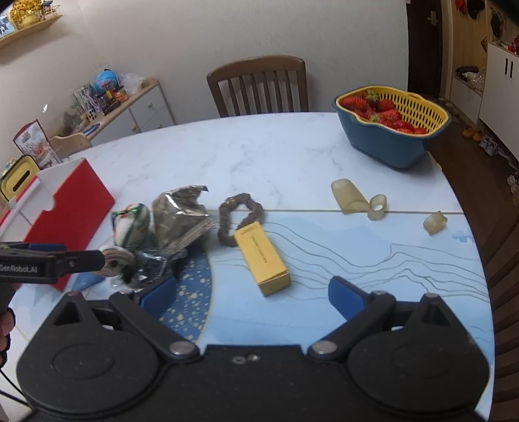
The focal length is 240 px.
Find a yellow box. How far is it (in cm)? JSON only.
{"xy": [269, 271], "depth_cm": 21.6}
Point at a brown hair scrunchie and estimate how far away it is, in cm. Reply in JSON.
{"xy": [231, 203], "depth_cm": 31.9}
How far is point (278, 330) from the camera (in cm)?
20.8
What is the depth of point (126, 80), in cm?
97.2
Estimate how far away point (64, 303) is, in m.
0.068
